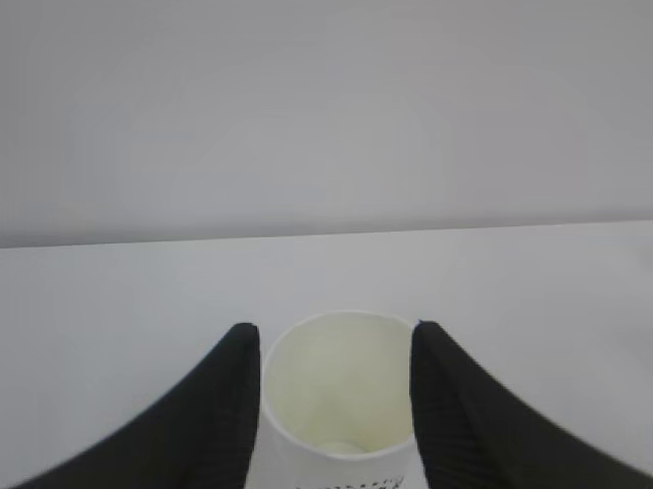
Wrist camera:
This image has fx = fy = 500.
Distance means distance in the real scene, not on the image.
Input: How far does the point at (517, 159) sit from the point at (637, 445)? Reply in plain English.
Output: Somewhere around 12 inches.
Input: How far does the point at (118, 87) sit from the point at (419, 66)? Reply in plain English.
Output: Somewhere around 11 inches.
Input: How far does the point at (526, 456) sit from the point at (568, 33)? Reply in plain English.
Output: Somewhere around 20 inches.
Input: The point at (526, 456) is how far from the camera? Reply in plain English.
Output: The depth is 3 inches.
